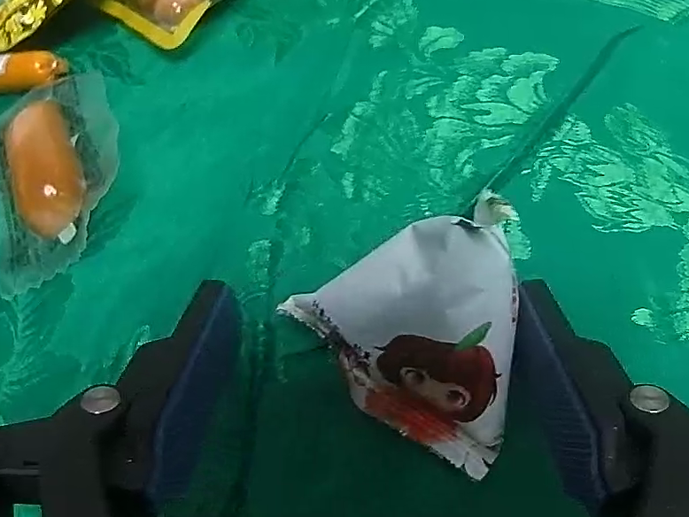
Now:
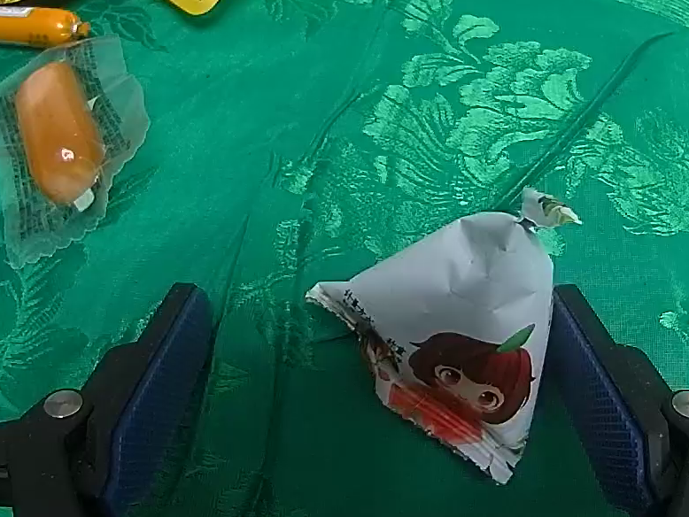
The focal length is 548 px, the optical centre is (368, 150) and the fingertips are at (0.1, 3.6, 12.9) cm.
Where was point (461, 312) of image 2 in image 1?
[414, 313]
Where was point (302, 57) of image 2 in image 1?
[272, 82]
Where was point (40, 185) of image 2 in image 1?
[27, 221]
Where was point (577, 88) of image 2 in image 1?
[544, 90]
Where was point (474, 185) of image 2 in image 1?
[439, 195]
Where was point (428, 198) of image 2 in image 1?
[393, 211]
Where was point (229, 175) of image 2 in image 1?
[205, 200]
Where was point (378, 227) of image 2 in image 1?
[344, 241]
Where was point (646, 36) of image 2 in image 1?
[615, 32]
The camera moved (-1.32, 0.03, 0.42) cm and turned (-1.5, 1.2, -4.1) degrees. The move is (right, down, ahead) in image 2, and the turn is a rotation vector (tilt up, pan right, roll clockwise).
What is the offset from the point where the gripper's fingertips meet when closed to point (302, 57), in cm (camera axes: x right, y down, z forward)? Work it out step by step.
In image 1: (272, 82)
Lens distortion: small
Without the rotation = (272, 82) rotated by (1.5, -1.2, 4.1) degrees = (265, 60)
Shift in x = 265 - 302 = -37 px
Pixels from centre = 265 - 368 = -103 px
Depth = (focal length * move right - pixels from centre * move ahead) / shift = (548 * (-1.32) - (-103) * 0.42) / (-37) = (-723.36 - (-43.26)) / (-37) = -680.1 / (-37) = 18.4 cm
Right of the camera = (x - centre x) * depth / focal length = (302 - 368) * 18.4 / 548 = -2.2 cm
Down from the camera = (y - centre y) * depth / focal length = (57 - 150) * 18.4 / 548 = -3.1 cm
Offset = (right, down, depth) - fingertips = (-2.2, -3.1, 18.4) - (0.1, 3.6, 12.9) = (-2.3, -6.7, 5.5) cm
If I closed now, would that point be between the fingertips? no
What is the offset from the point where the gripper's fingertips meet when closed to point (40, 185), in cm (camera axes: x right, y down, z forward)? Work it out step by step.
In image 1: (27, 221)
Lens distortion: too large to triangulate
Depth: about 14.0 cm
Right of the camera: about -9.6 cm
Down from the camera: about 1.0 cm
Offset = (right, down, depth) - fingertips = (-9.6, 1.0, 14.0) - (0.1, 3.6, 12.9) = (-9.7, -2.6, 1.1) cm
If I closed now, would that point be between the fingertips? no
